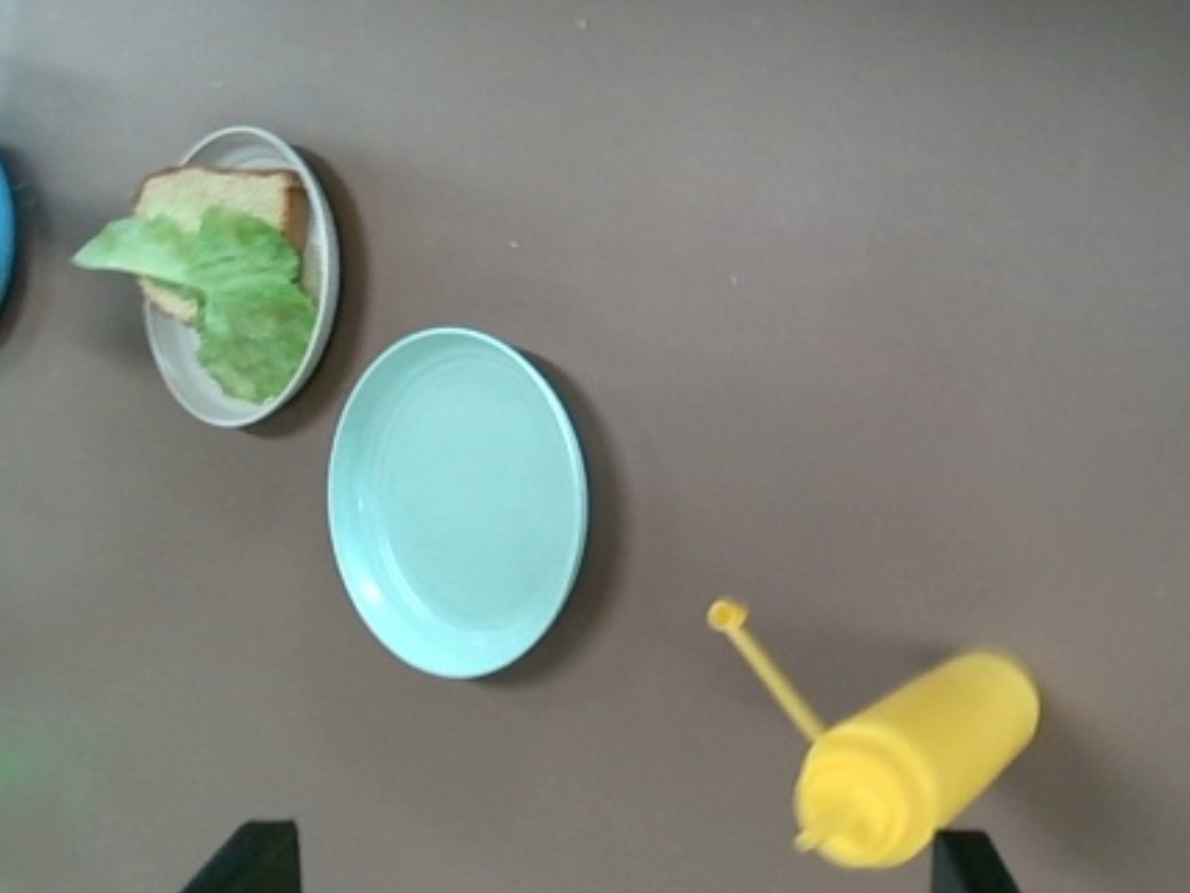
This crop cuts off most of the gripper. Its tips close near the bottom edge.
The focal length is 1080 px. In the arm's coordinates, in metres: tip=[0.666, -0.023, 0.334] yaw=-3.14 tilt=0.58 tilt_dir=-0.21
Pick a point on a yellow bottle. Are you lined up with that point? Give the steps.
Yellow bottle: pixel (896, 769)
Where the gripper would land: (1098, 597)
Error right in the image ≈ -0.029 m
Error up in the image ≈ -0.037 m
Image right, in the arm's axes = (cos(yaw), sin(yaw)) = (cos(-3.14), sin(-3.14)) = (-1.000, -0.002)
Image up, in the arm's axes = (-sin(yaw), cos(yaw)) = (0.002, -1.000)
Move = error right × image right + error up × image up = -0.029 × (-1.000, -0.002) + (-0.037) × (0.002, -1.000) = (0.029, 0.037) m
Target = tip + move = (0.666, -0.023) + (0.029, 0.037) = (0.695, 0.014) m
Distance to move = √(0.029² + 0.037²) = 0.047 m
Lined up (within 0.02 m)? 0.047 ≥ 0.02, so no
